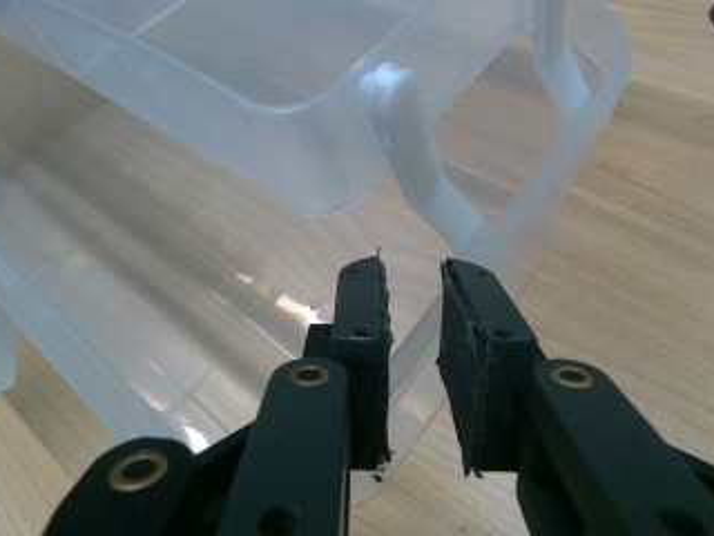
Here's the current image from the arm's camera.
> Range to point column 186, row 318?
24.3 centimeters.
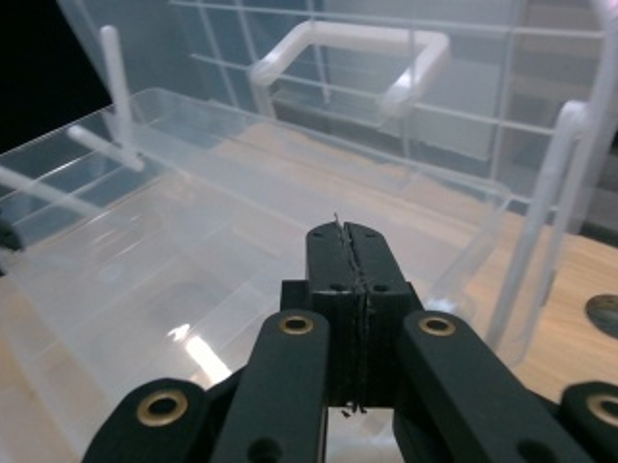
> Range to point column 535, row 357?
32.5 centimeters.
